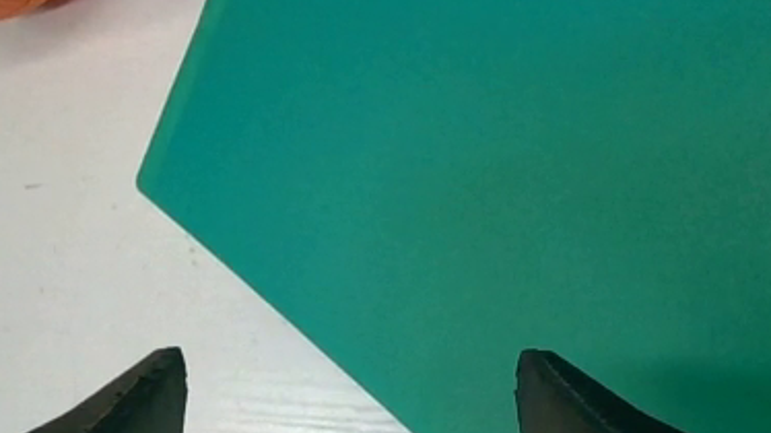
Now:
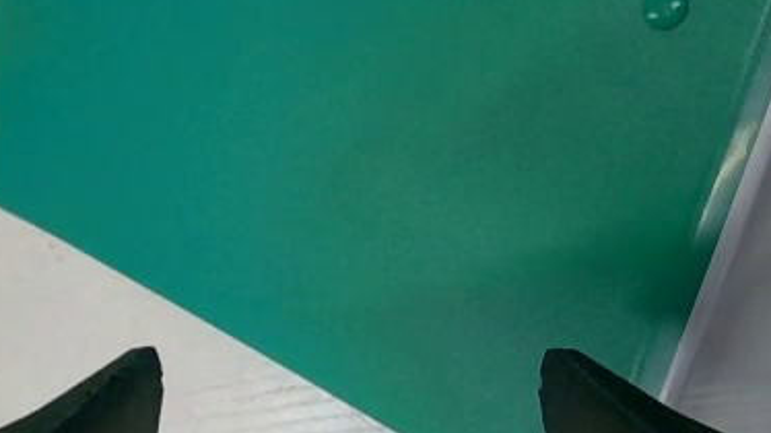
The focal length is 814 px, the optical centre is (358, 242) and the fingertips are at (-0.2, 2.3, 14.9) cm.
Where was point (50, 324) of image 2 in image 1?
[163, 320]
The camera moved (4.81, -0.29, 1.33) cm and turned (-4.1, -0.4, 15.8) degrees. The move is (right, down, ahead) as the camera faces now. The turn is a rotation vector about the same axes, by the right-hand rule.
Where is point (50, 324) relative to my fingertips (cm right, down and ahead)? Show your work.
In image 1: (163, 320)
Lens distortion: small
Without the rotation = (163, 320) rotated by (4.1, 0.4, -15.8) degrees = (191, 311)
Disparity in x = 191 - 50 = 141 px
Pixels from centre = 191 - 358 = -167 px
Depth = (focal length × move right - pixels from centre × move ahead) / disparity = (814 × 4.81 - (-167) × 1.33) / 141 = (3915.34 - (-222.11)) / 141 = 4137.45 / 141 = 29.3 cm
Right of the camera = (x - centre x) × depth / focal length = (50 - 358) × 29.3 / 814 = -11.1 cm
Down from the camera = (y - centre y) × depth / focal length = (324 - 242) × 29.3 / 814 = 3.0 cm
Offset = (right, down, depth) - fingertips = (-11.1, 3.0, 29.3) - (-0.2, 2.3, 14.9) = (-10.9, 0.7, 14.4) cm
Would the fingertips close on that exact spot? no
